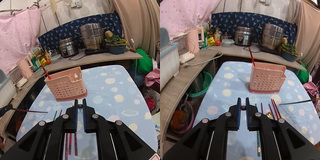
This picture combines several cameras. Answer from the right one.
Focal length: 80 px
Less than 80 centimetres between the lens and the green chopstick at column 297, row 102? Reply YES or NO.
YES

What is the depth value of the little gold spoon at column 269, row 114? Say it as you would aloud.
Twenty-eight centimetres

What's the spatial distance between the little gold spoon at column 269, row 114 and the spotty blue tablecloth at column 221, row 86? Say it as you would aloud.
Twenty-nine centimetres

